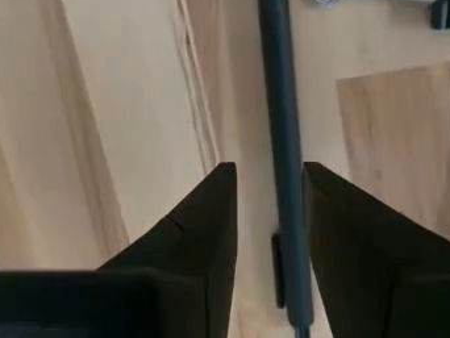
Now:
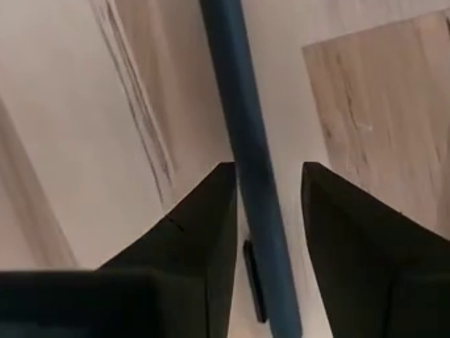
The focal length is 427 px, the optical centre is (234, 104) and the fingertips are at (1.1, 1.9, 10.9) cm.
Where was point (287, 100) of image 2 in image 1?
[320, 120]
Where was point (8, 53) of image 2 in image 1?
[101, 61]
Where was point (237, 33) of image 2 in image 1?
[286, 64]
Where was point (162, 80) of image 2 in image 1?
[221, 93]
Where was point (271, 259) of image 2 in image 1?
[294, 251]
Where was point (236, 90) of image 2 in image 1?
[282, 107]
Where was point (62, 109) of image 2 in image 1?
[137, 109]
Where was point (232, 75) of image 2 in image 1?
[280, 95]
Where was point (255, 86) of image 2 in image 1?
[296, 106]
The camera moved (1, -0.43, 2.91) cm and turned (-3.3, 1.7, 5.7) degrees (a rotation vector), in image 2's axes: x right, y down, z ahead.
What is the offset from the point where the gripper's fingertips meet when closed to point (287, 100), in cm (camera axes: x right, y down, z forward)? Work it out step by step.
Same point in image 1: (320, 120)
Lens distortion: small
Without the rotation = (320, 120) rotated by (3.3, -1.7, -5.7) degrees = (307, 87)
Shift in x = 307 − 287 = 20 px
Pixels from centre = 307 − 234 = 73 px
Depth = (focal length × move right − pixels from centre × move ahead) / shift = (427 × 1 − 73 × 2.91) / 20 = (427 − 212.43) / 20 = 214.57 / 20 = 10.7 cm
Right of the camera = (x − centre x) × depth / focal length = (287 − 234) × 10.7 / 427 = 1.3 cm
Down from the camera = (y − centre y) × depth / focal length = (100 − 104) × 10.7 / 427 = -0.1 cm
Offset = (right, down, depth) − fingertips = (1.3, -0.1, 10.7) − (1.1, 1.9, 10.9) = (0.2, -2.0, -0.2) cm
Would the fingertips close on that exact spot? no
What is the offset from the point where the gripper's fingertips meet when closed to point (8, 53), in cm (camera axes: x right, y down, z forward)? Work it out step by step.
Same point in image 1: (101, 61)
Lens distortion: small
Without the rotation = (101, 61) rotated by (3.3, -1.7, -5.7) degrees = (81, 50)
Shift in x = 81 − 8 = 73 px
Pixels from centre = 81 − 234 = -153 px
Depth = (focal length × move right − pixels from centre × move ahead) / shift = (427 × 1 − (-153) × 2.91) / 73 = (427 − (-445.23)) / 73 = 872.23 / 73 = 11.9 cm
Right of the camera = (x − centre x) × depth / focal length = (8 − 234) × 11.9 / 427 = -6.3 cm
Down from the camera = (y − centre y) × depth / focal length = (53 − 104) × 11.9 / 427 = -1.4 cm
Offset = (right, down, depth) − fingertips = (-6.3, -1.4, 11.9) − (1.1, 1.9, 10.9) = (-7.4, -3.3, 1.0) cm
Would the fingertips close on that exact spot? no
